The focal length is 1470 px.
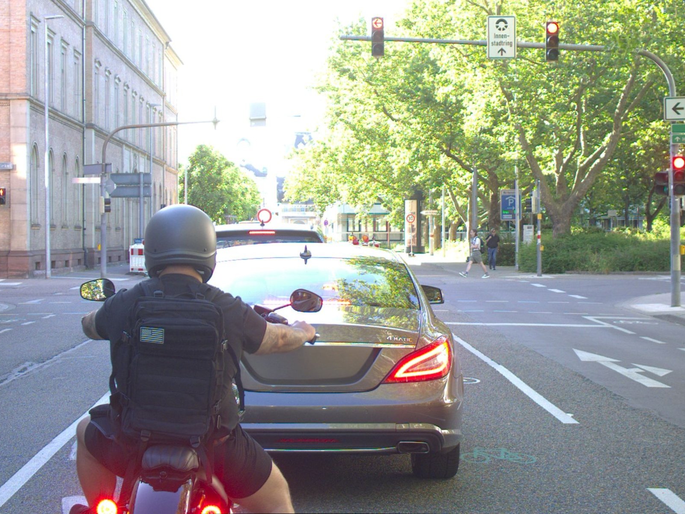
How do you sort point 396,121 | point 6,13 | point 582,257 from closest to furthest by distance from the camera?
point 6,13
point 582,257
point 396,121

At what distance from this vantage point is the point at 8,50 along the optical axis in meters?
48.1

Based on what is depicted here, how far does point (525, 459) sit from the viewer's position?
9.93 meters

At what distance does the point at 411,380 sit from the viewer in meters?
7.89

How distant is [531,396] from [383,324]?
5983 millimetres

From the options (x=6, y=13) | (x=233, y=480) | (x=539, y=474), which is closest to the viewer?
(x=233, y=480)

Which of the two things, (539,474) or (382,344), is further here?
(539,474)

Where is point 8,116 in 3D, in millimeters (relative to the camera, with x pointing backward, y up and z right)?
(-48127, 4586, -11013)

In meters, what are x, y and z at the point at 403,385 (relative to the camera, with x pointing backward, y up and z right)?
(-7.99, -0.70, 0.33)

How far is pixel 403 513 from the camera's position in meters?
8.01

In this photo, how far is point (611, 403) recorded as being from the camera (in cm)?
1341

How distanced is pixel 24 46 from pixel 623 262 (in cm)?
2240

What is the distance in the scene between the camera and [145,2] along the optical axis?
244 feet

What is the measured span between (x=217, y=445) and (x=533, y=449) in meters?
5.91

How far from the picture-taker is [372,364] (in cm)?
795

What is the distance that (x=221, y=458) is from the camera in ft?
16.3

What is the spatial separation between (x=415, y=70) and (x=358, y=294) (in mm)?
62082

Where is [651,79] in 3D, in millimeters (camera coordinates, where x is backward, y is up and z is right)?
(-56884, 6802, 11942)

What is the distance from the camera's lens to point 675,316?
2762 cm

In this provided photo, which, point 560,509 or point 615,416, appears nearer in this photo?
point 560,509

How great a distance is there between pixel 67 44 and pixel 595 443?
4540 centimetres

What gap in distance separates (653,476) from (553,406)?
3571 mm

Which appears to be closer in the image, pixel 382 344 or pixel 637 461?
pixel 382 344
